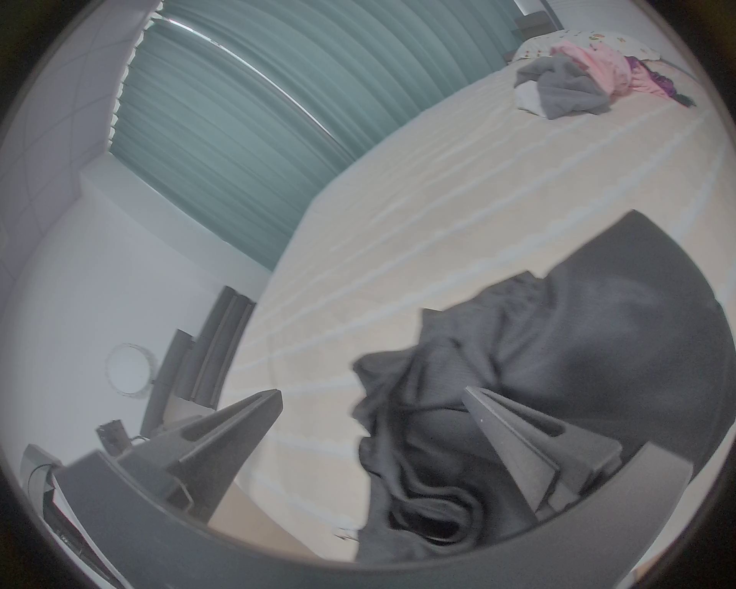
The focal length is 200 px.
Query: How much more remote from the camera is pixel (367, 130) than pixel (495, 265), in mm?
Result: 982 millimetres
Query: How much more remote from the camera is pixel (427, 221) than pixel (510, 255), in mm?
Result: 116 millimetres
Query: How much more remote from the camera is pixel (274, 127) than pixel (301, 364), in mm?
Result: 821 millimetres
Query: distance camera pixel (316, 440)
(in mm)
Result: 201 millimetres
Query: Work out how far pixel (274, 127) is from pixel (495, 265). (in mm)
Result: 1754 millimetres
